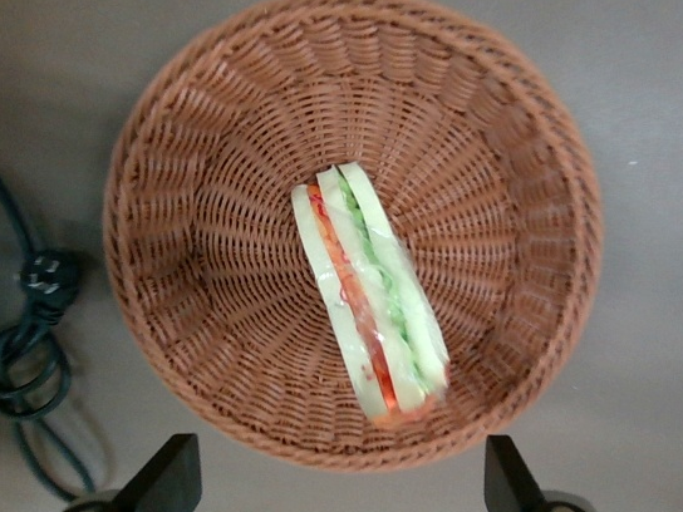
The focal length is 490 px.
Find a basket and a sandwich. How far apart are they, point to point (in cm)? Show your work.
Basket: pixel (204, 142), depth: about 30.2 cm
Sandwich: pixel (369, 293), depth: about 26.1 cm
Gap across the image: about 14.0 cm
Depth gap = 30.2 - 26.1 = 4.1 cm
Distance = sqrt(gap across the image^2 + depth gap^2) = sqrt(14.0^2 + 4.1^2) = 14.6 cm
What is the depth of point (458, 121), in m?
0.30
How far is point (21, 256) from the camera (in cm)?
34.1
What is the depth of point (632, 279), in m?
0.34
